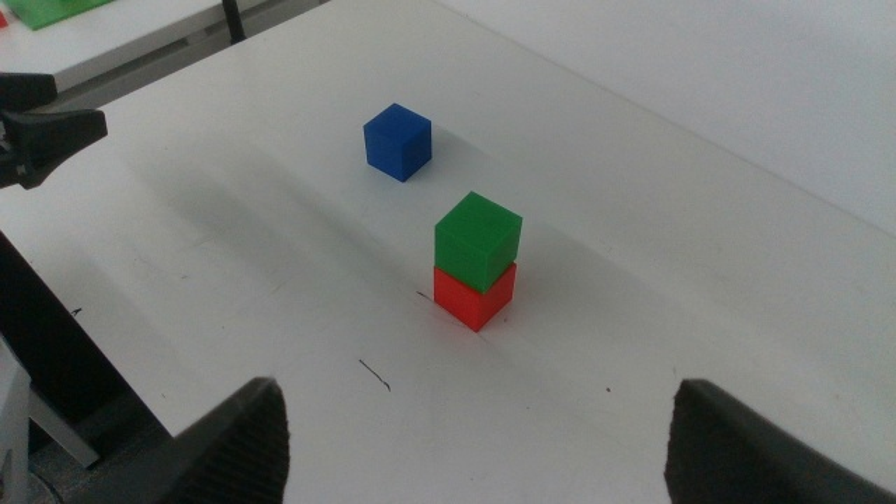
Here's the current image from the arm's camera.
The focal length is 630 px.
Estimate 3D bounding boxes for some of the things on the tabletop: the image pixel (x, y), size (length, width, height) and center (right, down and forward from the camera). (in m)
red cube: [473, 308]; [0.067, 0.036, 0.045]; [0.023, 0.042, 0.538] m

